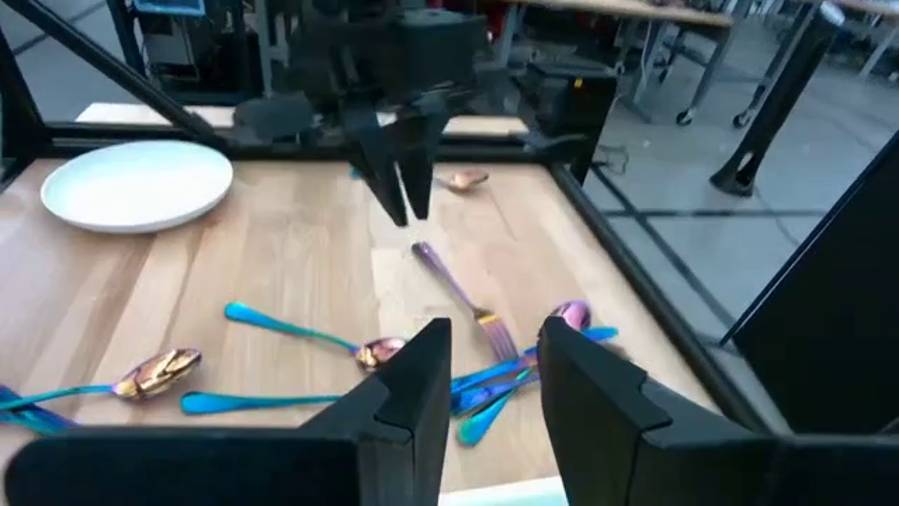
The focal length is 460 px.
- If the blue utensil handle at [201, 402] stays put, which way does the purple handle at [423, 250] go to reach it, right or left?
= left
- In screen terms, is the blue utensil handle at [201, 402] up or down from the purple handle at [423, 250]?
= down
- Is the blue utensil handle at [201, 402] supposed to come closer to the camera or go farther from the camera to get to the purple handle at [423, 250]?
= farther
